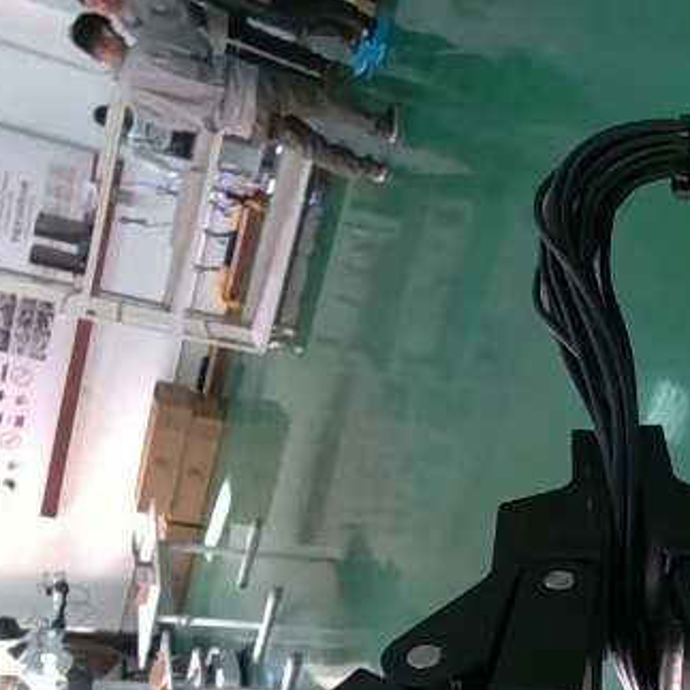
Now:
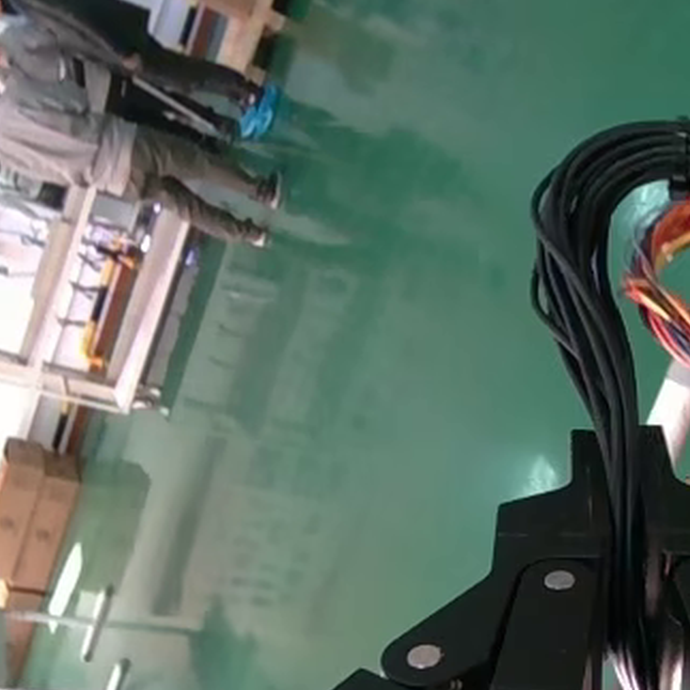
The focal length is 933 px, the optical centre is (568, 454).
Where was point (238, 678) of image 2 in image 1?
[381, 603]
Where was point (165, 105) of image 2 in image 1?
[282, 46]
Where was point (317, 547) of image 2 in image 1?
[452, 478]
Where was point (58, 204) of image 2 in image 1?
[188, 153]
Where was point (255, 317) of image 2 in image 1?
[379, 253]
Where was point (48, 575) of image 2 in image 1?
[201, 509]
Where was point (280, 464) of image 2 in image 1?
[413, 398]
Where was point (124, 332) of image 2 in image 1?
[256, 274]
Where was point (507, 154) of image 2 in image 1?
[628, 70]
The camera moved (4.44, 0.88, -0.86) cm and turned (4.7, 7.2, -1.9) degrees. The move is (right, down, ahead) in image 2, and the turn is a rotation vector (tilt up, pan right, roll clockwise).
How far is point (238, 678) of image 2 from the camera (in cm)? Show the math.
Same point in image 1: (381, 603)
Lens distortion: small
Without the rotation = (381, 603) rotated by (-4.7, -7.2, 1.9) degrees = (244, 681)
Parallax in x = 244 - 238 = 6 px, too small to triangulate
Depth ≈ 353.6 cm
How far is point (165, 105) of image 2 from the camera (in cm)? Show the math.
Same point in image 1: (282, 46)
Lens distortion: small
Without the rotation = (282, 46) rotated by (-4.7, -7.2, 1.9) degrees = (173, 107)
Parallax in x = 173 - 165 = 8 px, too small to triangulate
Depth ≈ 409.1 cm
